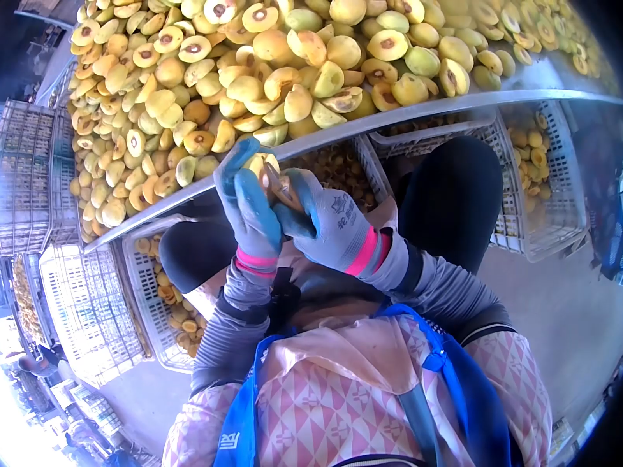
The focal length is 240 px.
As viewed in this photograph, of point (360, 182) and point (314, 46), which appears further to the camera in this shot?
point (360, 182)

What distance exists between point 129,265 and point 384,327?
33.55 inches

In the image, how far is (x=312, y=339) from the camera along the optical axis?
0.863 ft

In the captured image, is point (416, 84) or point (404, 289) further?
point (416, 84)

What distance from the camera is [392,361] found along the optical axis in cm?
20.5

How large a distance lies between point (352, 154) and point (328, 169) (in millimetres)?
91

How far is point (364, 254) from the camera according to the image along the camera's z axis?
253 millimetres

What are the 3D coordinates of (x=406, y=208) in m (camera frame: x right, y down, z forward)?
(0.164, -0.043, 0.387)

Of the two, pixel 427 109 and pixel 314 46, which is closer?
pixel 314 46

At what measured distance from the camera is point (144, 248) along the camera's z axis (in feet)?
2.413

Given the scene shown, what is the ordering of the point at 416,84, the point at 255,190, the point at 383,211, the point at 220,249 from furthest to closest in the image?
the point at 383,211 → the point at 220,249 → the point at 416,84 → the point at 255,190

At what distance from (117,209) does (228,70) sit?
1.285ft

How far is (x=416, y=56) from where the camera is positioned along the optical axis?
0.266 metres

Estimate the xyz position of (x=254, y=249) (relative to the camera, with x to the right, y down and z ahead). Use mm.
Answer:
(-64, 18, 264)

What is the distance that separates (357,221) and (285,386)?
0.188 metres

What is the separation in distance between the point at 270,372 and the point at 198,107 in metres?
0.481

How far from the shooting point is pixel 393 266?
252mm

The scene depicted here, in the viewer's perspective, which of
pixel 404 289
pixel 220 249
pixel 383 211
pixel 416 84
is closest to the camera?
pixel 404 289

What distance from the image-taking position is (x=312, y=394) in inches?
7.79

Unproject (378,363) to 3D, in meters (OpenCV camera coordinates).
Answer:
(0.071, 0.131, 0.211)

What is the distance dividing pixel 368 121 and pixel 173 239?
14.81 inches

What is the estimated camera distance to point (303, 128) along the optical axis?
367 mm

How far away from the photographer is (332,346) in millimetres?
239
